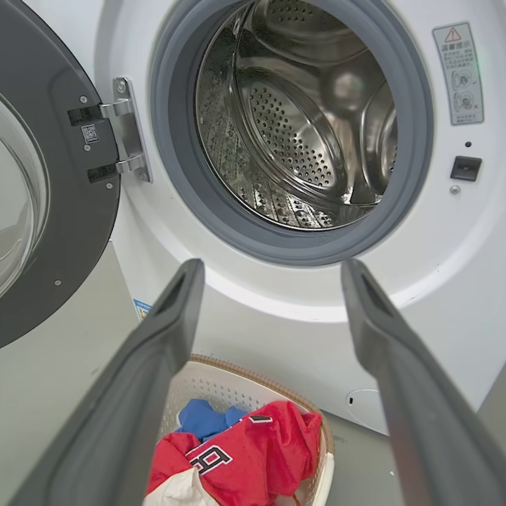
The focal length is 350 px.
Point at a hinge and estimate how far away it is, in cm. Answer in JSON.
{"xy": [117, 111], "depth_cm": 44.7}
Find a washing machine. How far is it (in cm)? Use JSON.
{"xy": [273, 138], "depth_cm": 79.4}
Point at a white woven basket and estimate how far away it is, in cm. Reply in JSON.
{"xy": [211, 380], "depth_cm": 57.0}
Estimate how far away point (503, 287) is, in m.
0.347
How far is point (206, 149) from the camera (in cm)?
53.6
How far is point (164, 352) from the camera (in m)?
0.084
